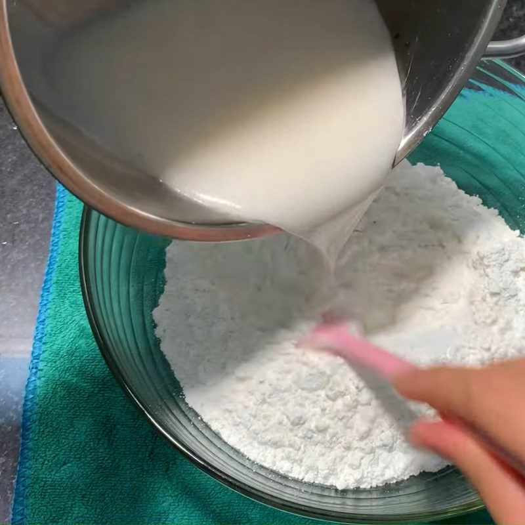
Between the pink spatula @ [355, 349] and pixel [132, 65], what's the distance? No need to be exact.
Answer: roughly 22 centimetres
Say whether pixel [132, 65] is located less than 30 centimetres from the camera that shot this. (Y/N)
Answer: N
How much distance lies between pixel [188, 416] and pixel [459, 377], point to point? No need to be exact.
Answer: roughly 17 centimetres
Is pixel [459, 377] in front of pixel [188, 416], as seen from the camera? (Y/N)
Answer: Y
What distance separates the pink spatula @ [355, 349] from the camera? No need to be exact.
Answer: roughly 52 centimetres
